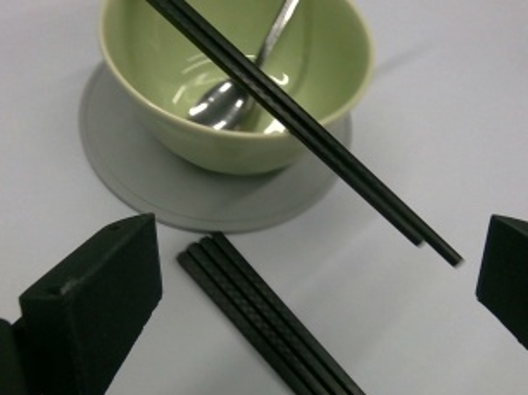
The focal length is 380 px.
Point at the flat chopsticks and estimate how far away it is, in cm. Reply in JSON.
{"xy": [270, 325], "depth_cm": 17.6}
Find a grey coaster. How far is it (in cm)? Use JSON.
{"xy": [135, 185], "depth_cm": 19.5}
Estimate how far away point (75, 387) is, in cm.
6.1
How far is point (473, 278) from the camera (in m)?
0.207
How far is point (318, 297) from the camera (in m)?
0.188
